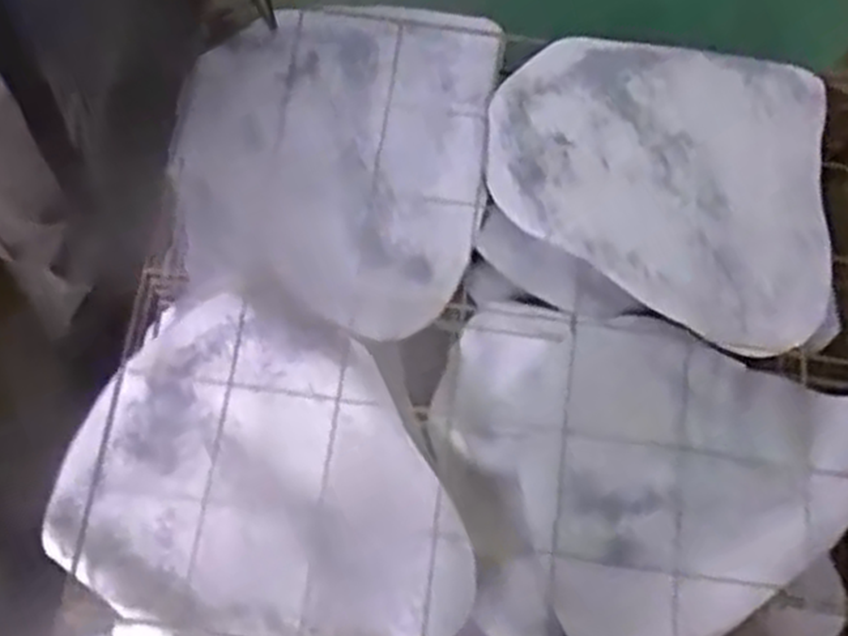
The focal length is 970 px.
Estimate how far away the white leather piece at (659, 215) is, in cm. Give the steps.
Edges: (489, 191), (822, 191)
Physical size: about 30.9 cm
Size in the image = 822 - 489 = 333 px
Distance = focal length * physical size / size in the image = 970 * 30.9 / 333 = 90.0 cm
